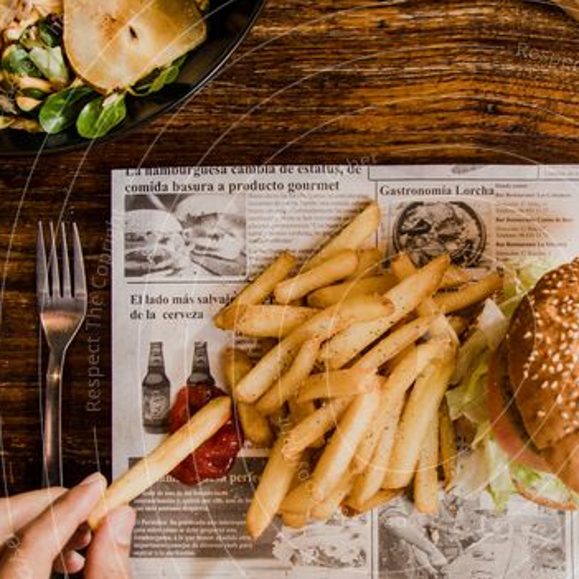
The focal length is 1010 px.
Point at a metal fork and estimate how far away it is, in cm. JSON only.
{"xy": [56, 329], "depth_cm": 53.2}
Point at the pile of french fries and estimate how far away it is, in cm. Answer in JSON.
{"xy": [350, 375], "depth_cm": 46.2}
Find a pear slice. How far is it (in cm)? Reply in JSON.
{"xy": [124, 20], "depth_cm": 48.9}
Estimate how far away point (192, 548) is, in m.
0.541
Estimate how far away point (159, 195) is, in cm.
53.9
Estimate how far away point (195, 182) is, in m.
0.540
